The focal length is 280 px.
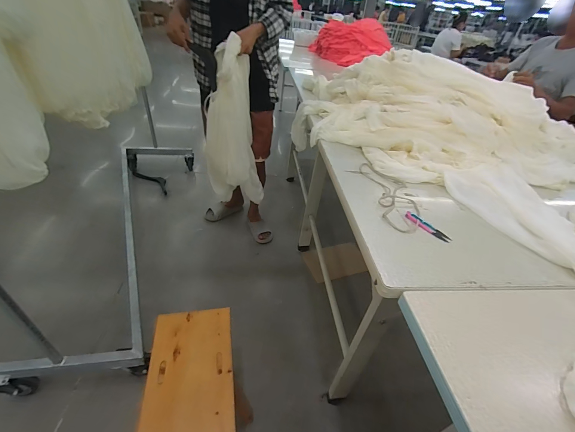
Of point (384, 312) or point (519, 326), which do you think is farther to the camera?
point (384, 312)

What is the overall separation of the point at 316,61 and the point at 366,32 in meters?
0.407

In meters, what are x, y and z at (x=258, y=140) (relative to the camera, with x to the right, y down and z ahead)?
(-0.133, -0.345, 1.267)

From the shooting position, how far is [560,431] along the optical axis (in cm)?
32.1

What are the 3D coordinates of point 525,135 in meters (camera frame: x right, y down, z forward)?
(0.758, -0.256, 0.882)

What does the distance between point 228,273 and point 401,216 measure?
3.163 ft

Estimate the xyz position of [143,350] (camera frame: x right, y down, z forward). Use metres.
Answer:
(-0.464, 0.430, 0.888)

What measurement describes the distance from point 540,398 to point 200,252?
1.336 m

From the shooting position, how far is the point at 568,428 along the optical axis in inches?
12.79

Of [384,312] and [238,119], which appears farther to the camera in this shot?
[238,119]

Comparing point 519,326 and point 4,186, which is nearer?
point 519,326

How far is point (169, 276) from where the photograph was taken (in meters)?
1.240

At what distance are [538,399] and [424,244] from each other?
0.899ft

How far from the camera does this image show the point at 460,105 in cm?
88.3

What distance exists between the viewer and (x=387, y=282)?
468mm

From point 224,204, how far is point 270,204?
12.32 inches

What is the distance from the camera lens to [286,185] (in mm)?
1992

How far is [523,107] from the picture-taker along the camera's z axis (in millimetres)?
886

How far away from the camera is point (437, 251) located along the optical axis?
1.772ft

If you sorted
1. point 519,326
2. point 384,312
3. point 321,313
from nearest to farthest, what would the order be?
point 519,326
point 384,312
point 321,313

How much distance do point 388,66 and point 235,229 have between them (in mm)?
1090

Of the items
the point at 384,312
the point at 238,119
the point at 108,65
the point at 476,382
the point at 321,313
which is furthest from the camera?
the point at 321,313

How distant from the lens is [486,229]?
1.983 feet
